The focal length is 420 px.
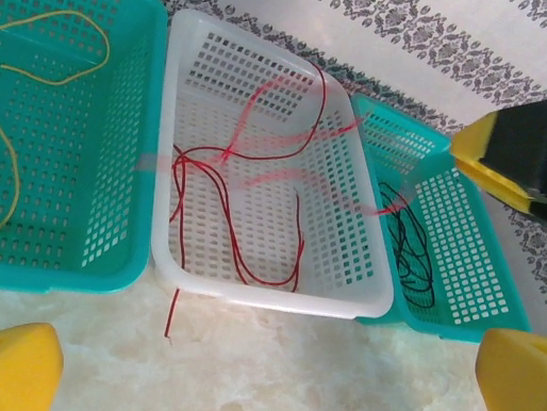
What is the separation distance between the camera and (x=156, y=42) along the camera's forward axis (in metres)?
0.425

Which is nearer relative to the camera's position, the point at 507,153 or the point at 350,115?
the point at 507,153

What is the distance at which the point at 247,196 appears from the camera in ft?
1.733

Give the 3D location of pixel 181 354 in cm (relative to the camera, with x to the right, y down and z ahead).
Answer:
(-8.7, 14.0, 39.7)

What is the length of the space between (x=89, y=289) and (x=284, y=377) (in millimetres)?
252

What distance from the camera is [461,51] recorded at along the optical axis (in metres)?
0.649

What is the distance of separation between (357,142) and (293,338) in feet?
0.843

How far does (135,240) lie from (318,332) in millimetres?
277

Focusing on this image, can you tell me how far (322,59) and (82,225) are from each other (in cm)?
42.9

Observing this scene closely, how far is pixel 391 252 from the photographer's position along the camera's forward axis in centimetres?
47.6

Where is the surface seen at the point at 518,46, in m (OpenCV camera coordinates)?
(0.384, -0.249, 0.651)

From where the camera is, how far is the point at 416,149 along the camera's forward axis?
725mm

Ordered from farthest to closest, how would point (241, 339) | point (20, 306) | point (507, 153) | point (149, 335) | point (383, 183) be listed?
point (383, 183) → point (241, 339) → point (149, 335) → point (20, 306) → point (507, 153)

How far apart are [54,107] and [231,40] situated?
223 mm

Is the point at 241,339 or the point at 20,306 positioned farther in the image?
the point at 241,339

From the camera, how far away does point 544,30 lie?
628mm

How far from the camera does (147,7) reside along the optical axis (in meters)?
0.456

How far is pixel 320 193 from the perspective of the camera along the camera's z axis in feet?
1.817

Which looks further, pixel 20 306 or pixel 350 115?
pixel 350 115

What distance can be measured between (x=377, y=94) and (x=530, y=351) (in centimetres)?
68.1

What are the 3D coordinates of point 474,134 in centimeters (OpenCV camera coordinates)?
(13.3, -4.7, 27.7)

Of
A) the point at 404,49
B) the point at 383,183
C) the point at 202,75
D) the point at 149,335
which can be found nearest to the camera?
the point at 149,335

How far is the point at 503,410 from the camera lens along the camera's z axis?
8.7 cm
